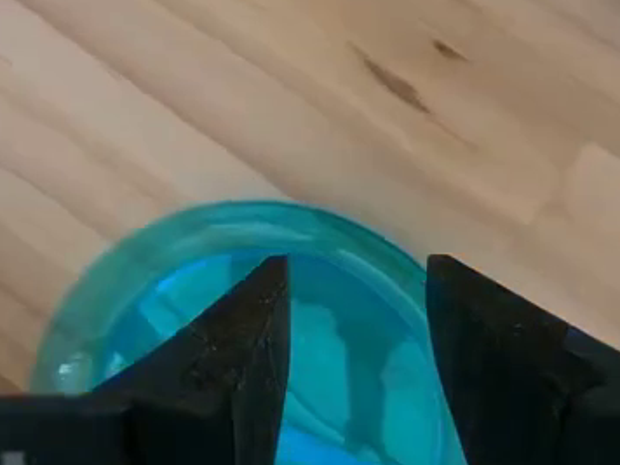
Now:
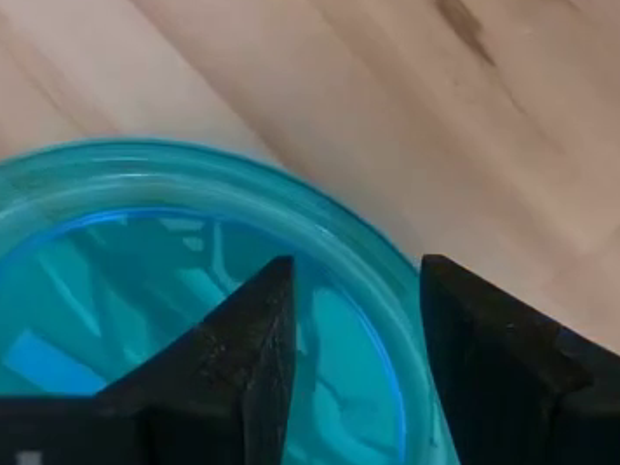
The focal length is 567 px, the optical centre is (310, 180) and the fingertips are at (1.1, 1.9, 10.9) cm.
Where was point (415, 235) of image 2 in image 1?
[414, 238]
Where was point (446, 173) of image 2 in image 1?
[418, 188]
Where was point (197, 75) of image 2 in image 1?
[231, 153]
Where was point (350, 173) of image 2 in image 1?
[352, 200]
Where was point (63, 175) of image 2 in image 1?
[157, 240]
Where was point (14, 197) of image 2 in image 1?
[130, 263]
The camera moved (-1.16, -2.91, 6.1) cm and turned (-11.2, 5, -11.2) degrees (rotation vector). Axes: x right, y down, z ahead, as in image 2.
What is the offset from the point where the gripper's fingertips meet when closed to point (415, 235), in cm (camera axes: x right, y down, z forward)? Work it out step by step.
Same point in image 1: (414, 238)
Lens distortion: small
With the camera's turn undone = (414, 238) rotated by (11.2, -5, 11.2) degrees = (361, 141)
Disparity in y = 141 − 235 = -94 px
Pixels from centre = 141 − 180 = -39 px
Depth = (focal length × move down − pixels from centre × move ahead) / disparity = (567 × (-2.91) − (-39) × 6.1) / (-94) = (-1649.97 − (-237.9)) / (-94) = -1412.07 / (-94) = 15.0 cm
Right of the camera = (x − centre x) × depth / focal length = (415 − 310) × 15.0 / 567 = 2.8 cm
Down from the camera = (y − centre y) × depth / focal length = (235 − 180) × 15.0 / 567 = 1.5 cm
From the fingertips = (right, down, depth) − fingertips = (2.8, 1.5, 15.0) − (1.1, 1.9, 10.9) = (1.7, -0.4, 4.1) cm
Is that point where the fingertips would close? no
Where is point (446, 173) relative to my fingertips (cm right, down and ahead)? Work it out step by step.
Same point in image 1: (418, 188)
Lens distortion: small
With the camera's turn undone = (418, 188) rotated by (11.2, -5, 11.2) degrees = (376, 93)
Disparity in y = 93 − 173 = -80 px
Pixels from centre = 93 − 180 = -87 px
Depth = (focal length × move down − pixels from centre × move ahead) / disparity = (567 × (-2.91) − (-87) × 6.1) / (-80) = (-1649.97 − (-530.7)) / (-80) = -1119.27 / (-80) = 14.0 cm
Right of the camera = (x − centre x) × depth / focal length = (446 − 310) × 14.0 / 567 = 3.4 cm
Down from the camera = (y − centre y) × depth / focal length = (173 − 180) × 14.0 / 567 = -0.2 cm
From the fingertips = (right, down, depth) − fingertips = (3.4, -0.2, 14.0) − (1.1, 1.9, 10.9) = (2.3, -2.1, 3.1) cm
Is that point where the fingertips would close? no
